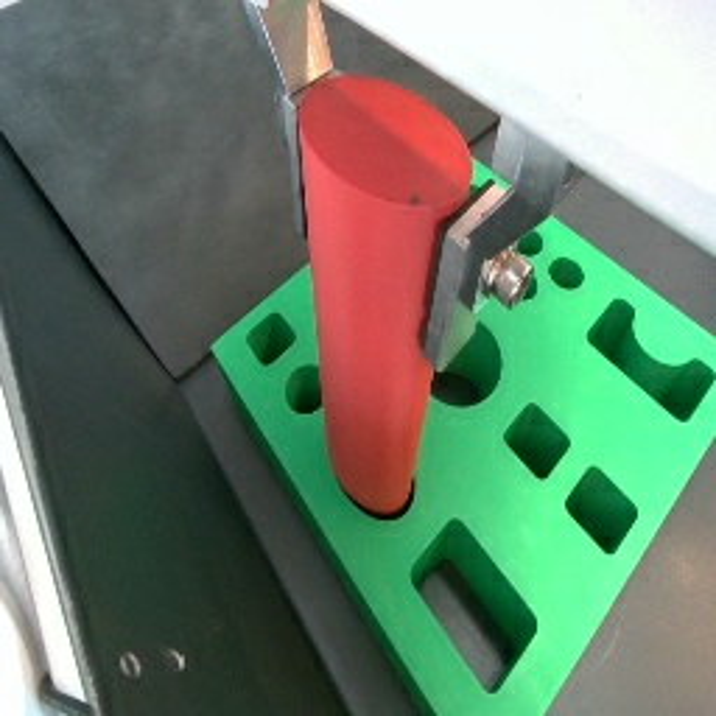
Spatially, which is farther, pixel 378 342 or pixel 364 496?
pixel 364 496

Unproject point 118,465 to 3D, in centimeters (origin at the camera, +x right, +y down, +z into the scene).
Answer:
(-9.4, 3.2, 17.8)

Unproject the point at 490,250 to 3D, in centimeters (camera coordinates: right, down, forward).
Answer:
(3.5, -2.1, 10.8)

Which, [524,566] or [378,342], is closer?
[378,342]

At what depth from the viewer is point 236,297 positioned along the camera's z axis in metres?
0.34

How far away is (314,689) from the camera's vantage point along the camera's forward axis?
0.21 metres

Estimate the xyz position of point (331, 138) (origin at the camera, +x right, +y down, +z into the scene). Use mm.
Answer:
(-5, -48, 125)

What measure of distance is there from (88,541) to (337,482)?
0.415ft

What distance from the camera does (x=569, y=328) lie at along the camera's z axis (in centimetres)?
26.8

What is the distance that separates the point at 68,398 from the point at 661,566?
1.025 ft

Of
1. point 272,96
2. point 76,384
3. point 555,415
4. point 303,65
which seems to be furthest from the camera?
point 272,96

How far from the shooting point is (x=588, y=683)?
0.23 metres

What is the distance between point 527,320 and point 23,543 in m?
0.37

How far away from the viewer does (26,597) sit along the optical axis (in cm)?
30.5

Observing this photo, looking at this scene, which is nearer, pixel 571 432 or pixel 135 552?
pixel 135 552

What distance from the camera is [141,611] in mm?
134

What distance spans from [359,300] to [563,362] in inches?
6.65

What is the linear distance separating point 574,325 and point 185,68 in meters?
0.30

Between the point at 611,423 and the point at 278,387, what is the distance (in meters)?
0.19

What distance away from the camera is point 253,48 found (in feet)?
1.11

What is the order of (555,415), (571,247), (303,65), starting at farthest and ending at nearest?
(571,247)
(555,415)
(303,65)

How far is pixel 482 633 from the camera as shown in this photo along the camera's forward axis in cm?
24.2

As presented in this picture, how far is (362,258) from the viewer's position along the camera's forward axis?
132mm
